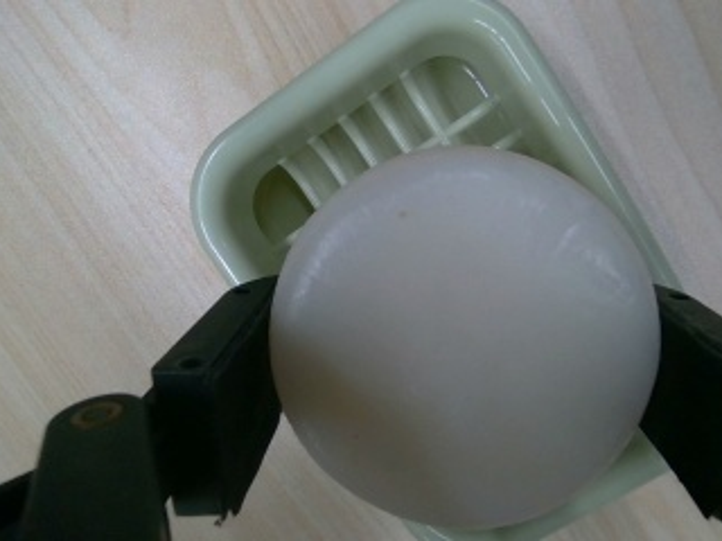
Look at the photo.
Question: The point at column 84, row 152 — depth? Reply in plain English.
Answer: Somewhere near 145 millimeters.

Question: The point at column 156, row 140 — depth? Reply in plain English.
Answer: Somewhere near 142 millimeters.

Question: The point at column 511, row 427 — depth? Reply in plain English.
Answer: Somewhere near 74 millimeters.

Question: The point at column 77, row 208 — depth? Reply in plain English.
Answer: Somewhere near 149 millimeters.

